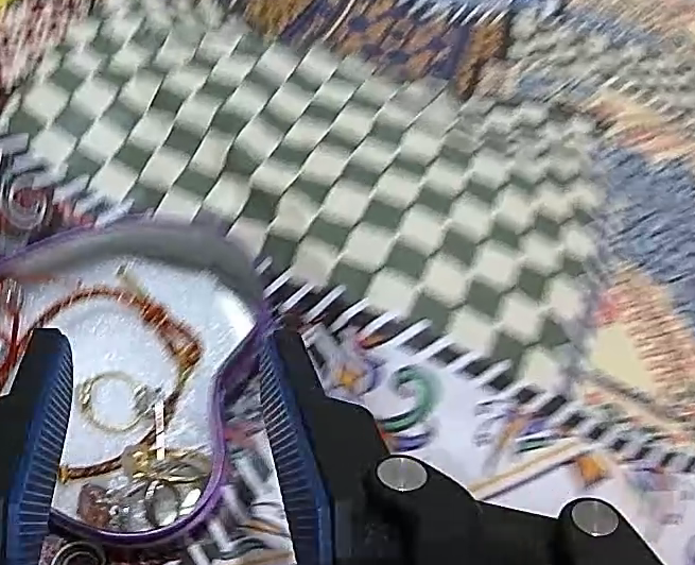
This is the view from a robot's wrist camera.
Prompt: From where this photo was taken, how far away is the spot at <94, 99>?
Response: ~24.8 cm

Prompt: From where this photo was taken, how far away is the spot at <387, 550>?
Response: ~7.8 cm

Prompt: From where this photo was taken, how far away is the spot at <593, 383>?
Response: ~21.5 cm

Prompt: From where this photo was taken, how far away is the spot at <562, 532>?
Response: ~8.1 cm

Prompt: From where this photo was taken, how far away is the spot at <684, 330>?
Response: ~24.0 cm

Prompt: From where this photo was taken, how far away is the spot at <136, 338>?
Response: ~19.1 cm

